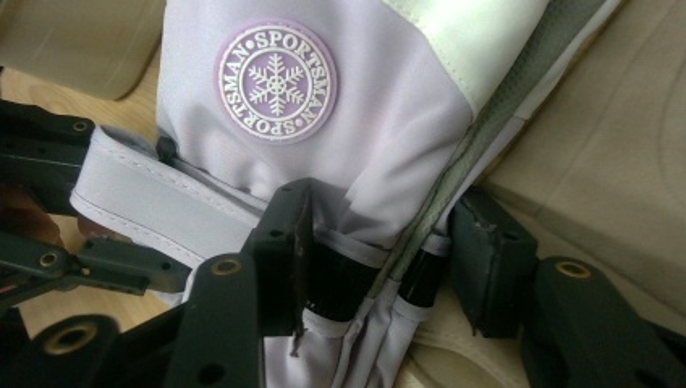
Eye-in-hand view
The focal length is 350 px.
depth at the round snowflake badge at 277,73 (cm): 8.8
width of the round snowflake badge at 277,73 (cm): 3.1
